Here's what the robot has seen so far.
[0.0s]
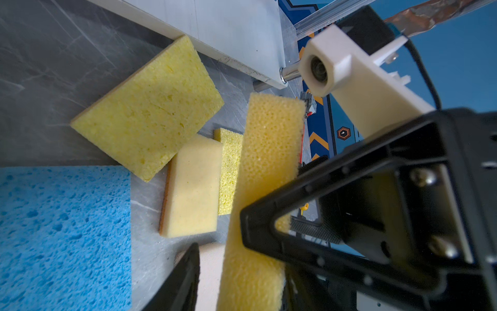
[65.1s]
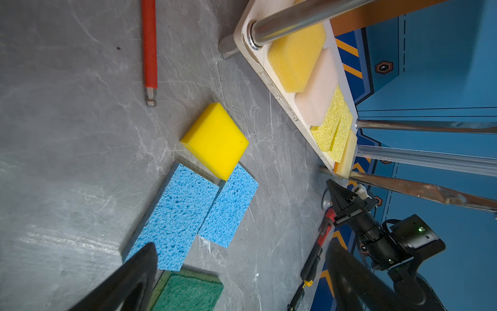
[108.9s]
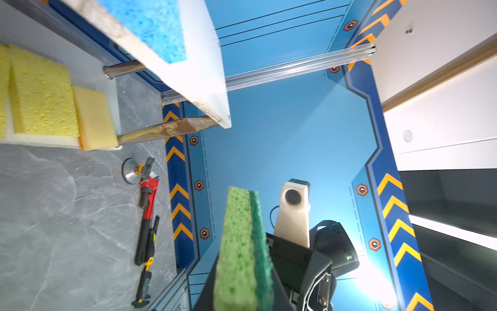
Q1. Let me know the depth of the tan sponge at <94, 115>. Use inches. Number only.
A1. 13.8

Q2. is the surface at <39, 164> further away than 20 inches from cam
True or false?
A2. false

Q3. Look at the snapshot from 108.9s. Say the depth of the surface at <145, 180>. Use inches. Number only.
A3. 19.9

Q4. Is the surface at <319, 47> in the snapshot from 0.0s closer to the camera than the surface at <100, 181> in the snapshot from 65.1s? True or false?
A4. true

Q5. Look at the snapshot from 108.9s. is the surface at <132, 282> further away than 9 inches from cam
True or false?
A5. true

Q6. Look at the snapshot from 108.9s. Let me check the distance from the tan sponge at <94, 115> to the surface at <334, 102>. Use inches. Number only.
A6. 32.2

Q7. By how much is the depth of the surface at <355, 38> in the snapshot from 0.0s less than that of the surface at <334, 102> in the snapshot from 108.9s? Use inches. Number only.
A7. 25.6

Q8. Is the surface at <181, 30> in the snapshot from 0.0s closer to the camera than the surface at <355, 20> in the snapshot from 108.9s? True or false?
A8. true

